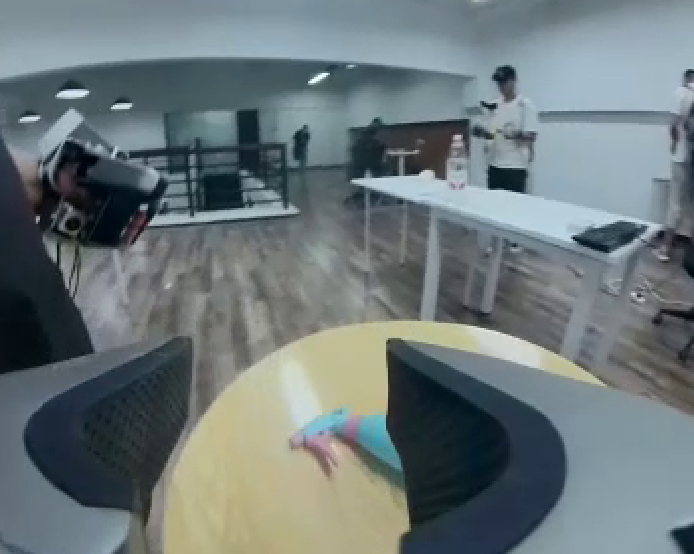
[INFO] nearer to lens (the point at 485,303 / the point at 406,30): the point at 485,303
[INFO] the point at 149,52 depth: 2.44 metres
[INFO] 3D dist the point at 149,52 to the point at 315,56: 2.29 metres
[INFO] the point at 315,56 z distance from camera: 3.41 metres
[INFO] the point at 528,319 vs the point at 281,412 nearer: the point at 281,412
[INFO] lens-to-point at 447,24 distance: 4.00 metres
